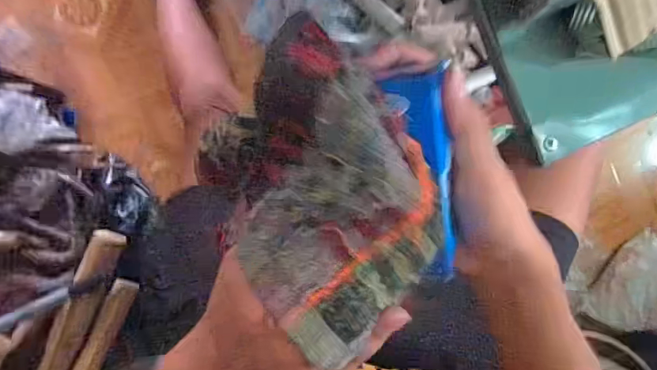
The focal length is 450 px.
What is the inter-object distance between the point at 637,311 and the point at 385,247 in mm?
1106

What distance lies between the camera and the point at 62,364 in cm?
79.3

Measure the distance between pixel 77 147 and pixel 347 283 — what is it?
30.04 inches

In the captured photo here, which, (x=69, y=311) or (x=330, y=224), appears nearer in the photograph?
(x=330, y=224)

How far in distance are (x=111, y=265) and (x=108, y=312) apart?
99 millimetres

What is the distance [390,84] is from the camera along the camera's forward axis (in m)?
0.195

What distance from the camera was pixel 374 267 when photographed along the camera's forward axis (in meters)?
0.202

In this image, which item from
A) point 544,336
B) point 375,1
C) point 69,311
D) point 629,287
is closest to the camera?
point 544,336

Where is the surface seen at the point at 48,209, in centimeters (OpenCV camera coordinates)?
(-44.2, 4.2, 79.5)

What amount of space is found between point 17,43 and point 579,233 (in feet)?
4.310

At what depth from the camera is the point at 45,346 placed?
0.802 m

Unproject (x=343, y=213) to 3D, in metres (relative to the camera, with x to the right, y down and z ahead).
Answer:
(0.008, 0.013, 0.200)

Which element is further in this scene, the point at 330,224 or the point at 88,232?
the point at 88,232

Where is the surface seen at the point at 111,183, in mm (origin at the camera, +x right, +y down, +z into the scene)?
(-420, -1, 964)

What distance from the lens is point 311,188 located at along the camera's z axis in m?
0.206

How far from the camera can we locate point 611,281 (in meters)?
1.008

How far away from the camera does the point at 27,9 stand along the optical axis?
1.032m

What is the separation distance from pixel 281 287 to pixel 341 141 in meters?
0.073

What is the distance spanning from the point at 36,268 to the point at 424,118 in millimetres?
803

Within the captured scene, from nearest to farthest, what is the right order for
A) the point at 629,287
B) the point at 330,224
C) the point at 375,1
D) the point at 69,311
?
the point at 330,224, the point at 375,1, the point at 69,311, the point at 629,287

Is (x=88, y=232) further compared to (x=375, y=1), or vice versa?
(x=88, y=232)

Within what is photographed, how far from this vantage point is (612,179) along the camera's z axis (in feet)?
3.403

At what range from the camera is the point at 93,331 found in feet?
2.728
